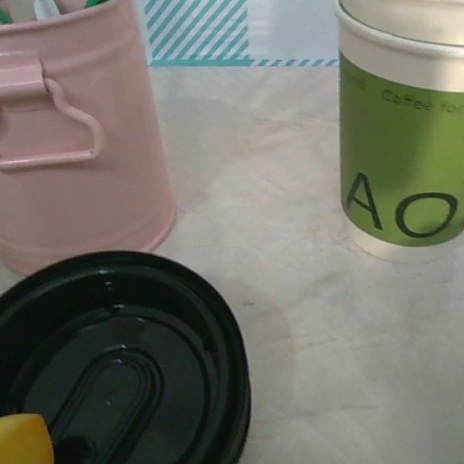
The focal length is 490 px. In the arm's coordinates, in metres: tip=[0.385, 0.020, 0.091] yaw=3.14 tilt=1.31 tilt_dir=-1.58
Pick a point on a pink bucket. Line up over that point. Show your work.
Pink bucket: pixel (38, 109)
Where the gripper would land: below the picture
Offset right in the picture ≈ -0.089 m
Offset up in the picture ≈ 0.117 m
Picture right, in the arm's axes = (cos(yaw), sin(yaw)) = (cos(3.14), sin(3.14)) = (-1.000, 0.002)
Picture up, in the arm's axes = (-sin(yaw), cos(yaw)) = (-0.002, -1.000)
Move = offset right × picture right + offset up × picture up = -0.089 × (-1.000, 0.002) + 0.117 × (-0.002, -1.000) = (0.089, -0.117) m
Goal = tip + move = (0.385, 0.020) + (0.089, -0.117) = (0.474, -0.097) m
Length of the move = √(0.089² + (-0.117)²) = 0.147 m
Lined up already (within 0.02 m)? 0.147 ≥ 0.02, so no
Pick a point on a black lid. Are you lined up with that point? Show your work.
Black lid: pixel (119, 346)
Where the gripper would land: below the picture
Offset right in the picture ≈ -0.058 m
Offset up in the picture ≈ 0.059 m
Picture right, in the arm's axes = (cos(yaw), sin(yaw)) = (cos(3.14), sin(3.14)) = (-1.000, 0.002)
Picture up, in the arm's axes = (-sin(yaw), cos(yaw)) = (-0.002, -1.000)
Move = offset right × picture right + offset up × picture up = -0.058 × (-1.000, 0.002) + 0.059 × (-0.002, -1.000) = (0.058, -0.059) m
Goal = tip + move = (0.385, 0.020) + (0.058, -0.059) = (0.443, -0.039) m
Length of the move = √(0.058² + (-0.059)²) = 0.083 m
Lined up (within 0.02 m)? 0.083 ≥ 0.02, so no
